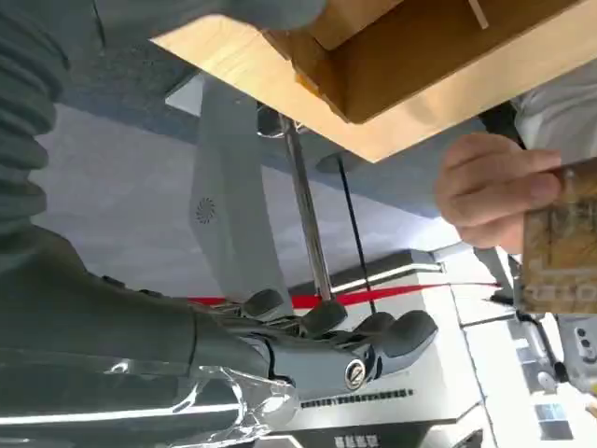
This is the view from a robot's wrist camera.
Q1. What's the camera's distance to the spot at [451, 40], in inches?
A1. approximately 8.8 inches

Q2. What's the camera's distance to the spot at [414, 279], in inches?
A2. approximately 193.8 inches

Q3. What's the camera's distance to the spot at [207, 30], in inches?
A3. approximately 13.5 inches

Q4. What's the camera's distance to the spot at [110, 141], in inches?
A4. approximately 69.9 inches

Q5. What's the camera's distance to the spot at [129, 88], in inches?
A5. approximately 59.1 inches

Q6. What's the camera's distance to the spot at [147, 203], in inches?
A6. approximately 94.1 inches

